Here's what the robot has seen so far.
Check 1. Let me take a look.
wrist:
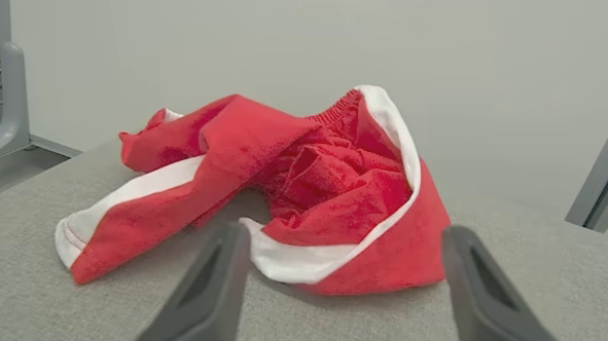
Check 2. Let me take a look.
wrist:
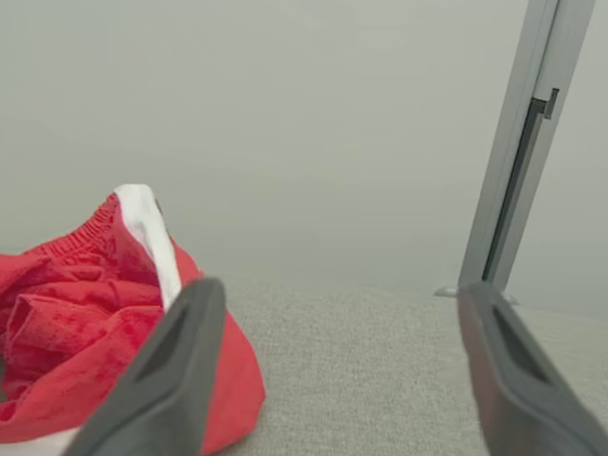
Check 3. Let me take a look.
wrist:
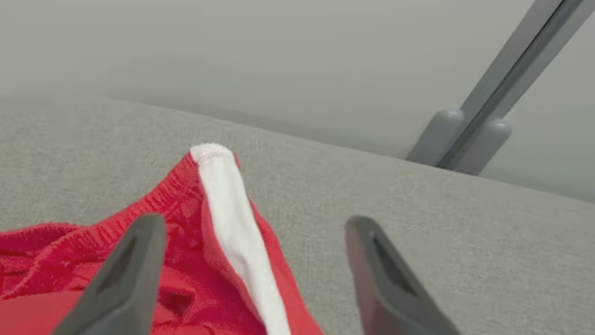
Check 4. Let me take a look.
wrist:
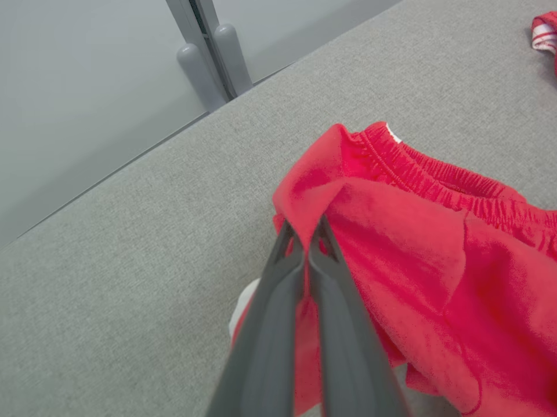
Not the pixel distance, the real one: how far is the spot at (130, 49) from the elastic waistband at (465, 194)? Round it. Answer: 48 centimeters
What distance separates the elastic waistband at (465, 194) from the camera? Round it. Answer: 19 centimeters
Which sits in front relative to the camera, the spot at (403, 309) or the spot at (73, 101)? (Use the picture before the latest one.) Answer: The spot at (403, 309)
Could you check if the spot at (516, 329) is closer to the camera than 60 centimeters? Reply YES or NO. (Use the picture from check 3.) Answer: YES
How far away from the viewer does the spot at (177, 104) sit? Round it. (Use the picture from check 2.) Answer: 74 centimeters
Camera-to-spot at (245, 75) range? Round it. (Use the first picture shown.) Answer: 85 centimeters
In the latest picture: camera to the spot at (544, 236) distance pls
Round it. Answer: 17 centimeters
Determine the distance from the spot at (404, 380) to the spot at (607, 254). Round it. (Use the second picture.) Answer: 52 centimeters
